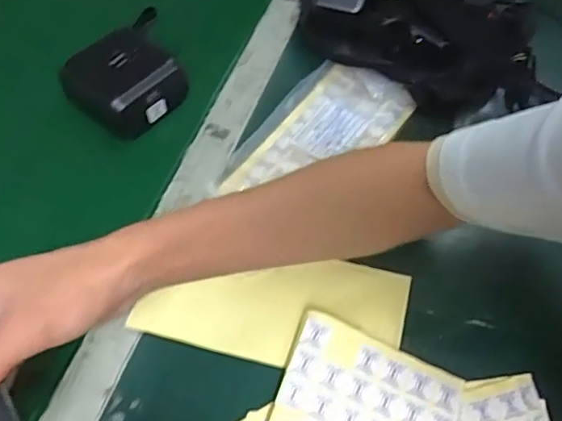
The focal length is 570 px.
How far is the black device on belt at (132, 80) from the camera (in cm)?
54.7
